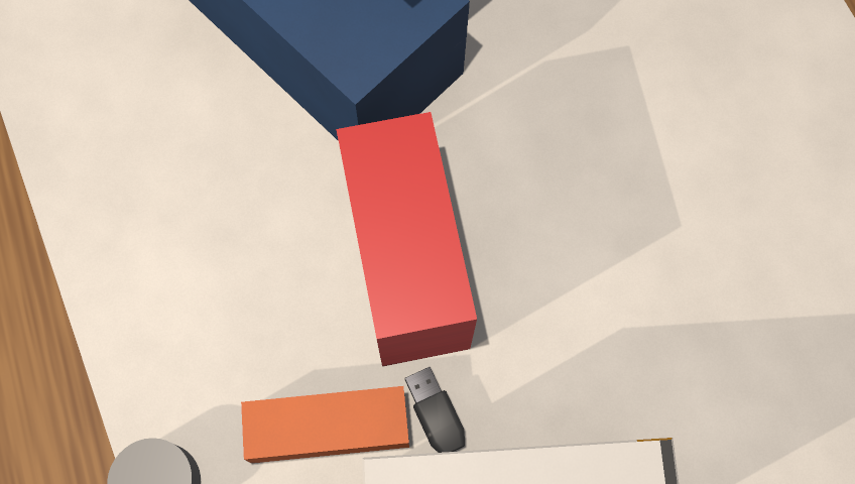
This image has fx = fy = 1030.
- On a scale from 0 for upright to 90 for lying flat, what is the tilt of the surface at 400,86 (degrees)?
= 0
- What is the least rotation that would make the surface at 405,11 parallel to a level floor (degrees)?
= 0
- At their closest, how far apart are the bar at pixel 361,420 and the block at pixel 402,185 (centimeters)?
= 1.2
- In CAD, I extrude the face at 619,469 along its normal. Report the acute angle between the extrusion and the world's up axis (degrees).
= 0
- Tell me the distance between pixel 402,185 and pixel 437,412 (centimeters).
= 9.8
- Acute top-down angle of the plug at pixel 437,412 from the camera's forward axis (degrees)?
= 26
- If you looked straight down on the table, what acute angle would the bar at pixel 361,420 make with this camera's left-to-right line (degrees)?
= 6
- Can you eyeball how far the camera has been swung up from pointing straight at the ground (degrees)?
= 17
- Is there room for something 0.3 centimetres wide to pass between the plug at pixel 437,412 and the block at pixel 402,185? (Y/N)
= Y
